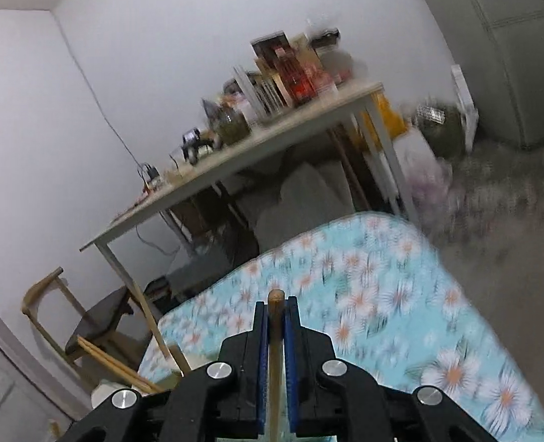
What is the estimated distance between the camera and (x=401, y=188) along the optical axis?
2.848 ft

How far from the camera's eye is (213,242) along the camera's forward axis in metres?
1.335

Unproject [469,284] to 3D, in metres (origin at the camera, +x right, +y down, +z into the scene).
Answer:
(0.700, 0.219, 0.920)

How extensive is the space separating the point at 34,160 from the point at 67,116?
1.778 ft

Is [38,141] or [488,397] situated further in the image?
[38,141]

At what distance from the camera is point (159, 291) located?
176.8 cm

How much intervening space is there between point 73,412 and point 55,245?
959 millimetres

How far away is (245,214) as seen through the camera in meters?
1.489

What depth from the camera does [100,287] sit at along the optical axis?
160.3 cm

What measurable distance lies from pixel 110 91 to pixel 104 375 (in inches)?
81.76

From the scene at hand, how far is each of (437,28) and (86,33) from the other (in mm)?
2730

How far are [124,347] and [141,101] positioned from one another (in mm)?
1820

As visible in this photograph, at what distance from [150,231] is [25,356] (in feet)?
4.227

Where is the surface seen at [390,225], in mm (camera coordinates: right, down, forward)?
(228, 8, 567)

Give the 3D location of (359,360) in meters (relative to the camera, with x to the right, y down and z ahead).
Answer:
(0.105, 0.167, 0.335)

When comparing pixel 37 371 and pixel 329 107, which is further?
pixel 37 371

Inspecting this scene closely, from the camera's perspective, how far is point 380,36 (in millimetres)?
1747

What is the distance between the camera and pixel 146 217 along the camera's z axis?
101.9cm

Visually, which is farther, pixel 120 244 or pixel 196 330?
pixel 120 244

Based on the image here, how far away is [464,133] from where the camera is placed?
5.508ft

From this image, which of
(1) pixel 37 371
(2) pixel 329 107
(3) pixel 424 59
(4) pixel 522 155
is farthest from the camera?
(3) pixel 424 59

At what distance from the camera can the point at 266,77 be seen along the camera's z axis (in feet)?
5.356

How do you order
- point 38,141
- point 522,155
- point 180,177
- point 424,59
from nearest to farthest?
point 180,177
point 522,155
point 38,141
point 424,59
